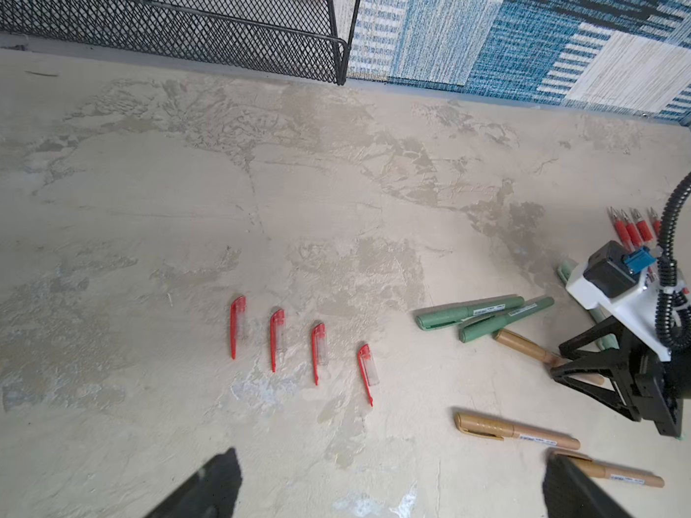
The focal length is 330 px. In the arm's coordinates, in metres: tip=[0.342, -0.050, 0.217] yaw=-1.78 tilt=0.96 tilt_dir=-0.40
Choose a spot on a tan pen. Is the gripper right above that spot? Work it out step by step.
Tan pen: at (476, 426)
Where the gripper would land: (321, 469)
Error right in the image ≈ 0.138 m
Error up in the image ≈ 0.032 m
Image right, in the arm's axes = (cos(yaw), sin(yaw)) = (cos(-1.78), sin(-1.78)) = (-0.208, -0.978)
Image up, in the arm's axes = (-sin(yaw), cos(yaw)) = (0.978, -0.208)
Move = error right × image right + error up × image up = 0.138 × (-0.208, -0.978) + 0.032 × (0.978, -0.208) = (0.003, -0.142) m
Goal = tip + move = (0.342, -0.050) + (0.003, -0.142) = (0.345, -0.192) m
Length of the move = √(0.003² + (-0.142)²) = 0.142 m
Lined up (within 0.02 m)? 0.142 ≥ 0.02, so no
